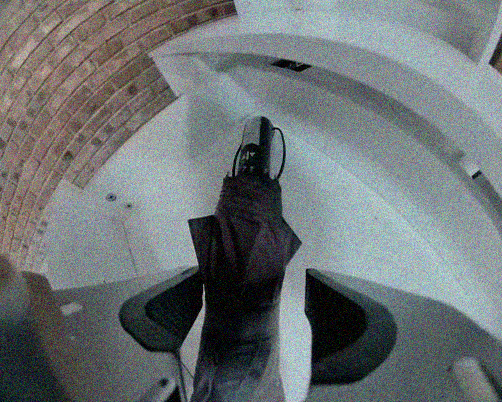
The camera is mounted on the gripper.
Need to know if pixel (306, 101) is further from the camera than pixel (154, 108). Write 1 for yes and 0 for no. 0
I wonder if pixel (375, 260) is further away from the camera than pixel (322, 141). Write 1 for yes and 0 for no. 0
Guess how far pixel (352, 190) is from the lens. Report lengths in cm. 27.0 cm
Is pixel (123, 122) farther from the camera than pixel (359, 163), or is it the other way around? pixel (123, 122)
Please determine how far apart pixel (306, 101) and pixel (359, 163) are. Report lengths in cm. 15.3 cm
